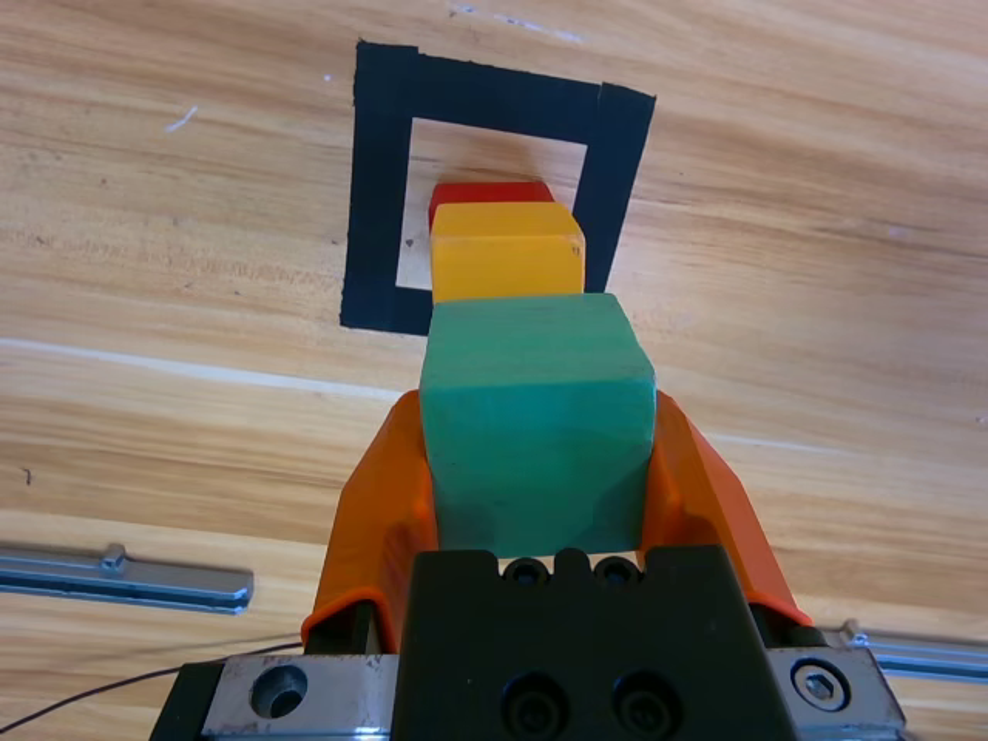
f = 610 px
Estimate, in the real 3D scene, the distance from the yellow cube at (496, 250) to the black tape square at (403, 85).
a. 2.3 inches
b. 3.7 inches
b
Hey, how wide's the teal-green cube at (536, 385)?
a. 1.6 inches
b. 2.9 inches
a
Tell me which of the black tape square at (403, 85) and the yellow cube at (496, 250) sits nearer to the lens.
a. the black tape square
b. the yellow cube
b
